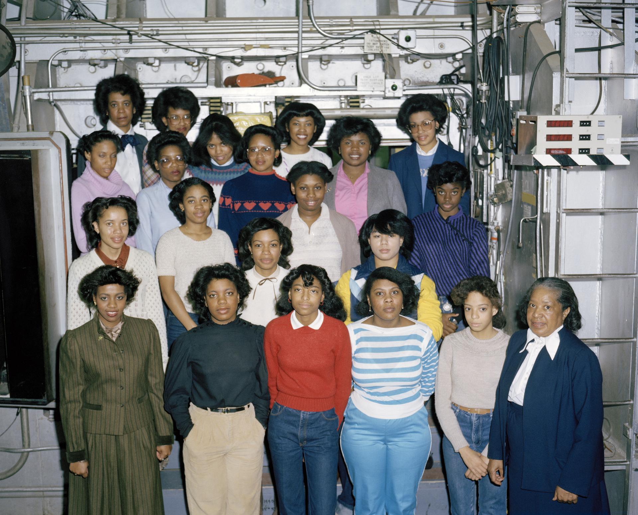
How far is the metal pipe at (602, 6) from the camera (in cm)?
335.7
